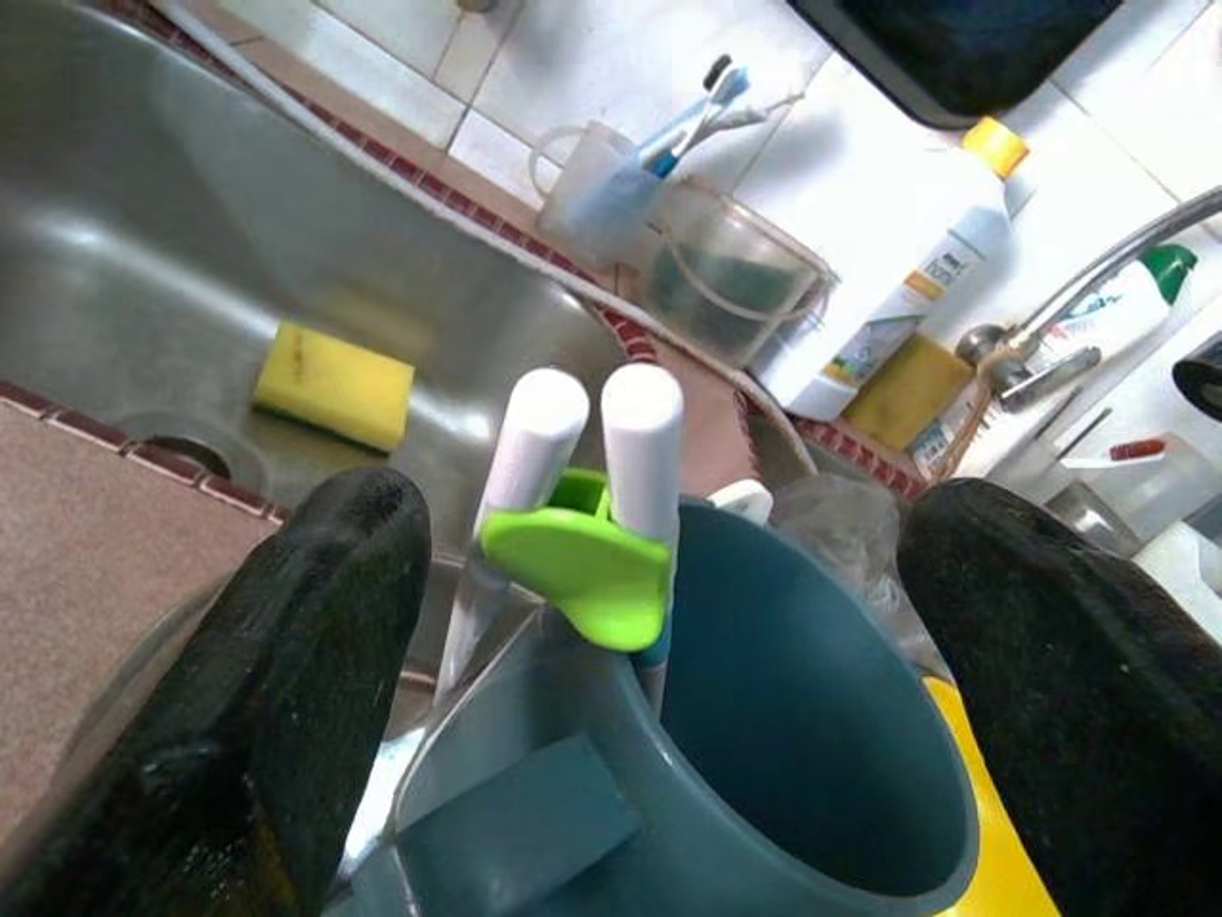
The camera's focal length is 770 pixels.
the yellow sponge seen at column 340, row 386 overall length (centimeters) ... 9.2
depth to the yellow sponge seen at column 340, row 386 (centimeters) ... 50.5
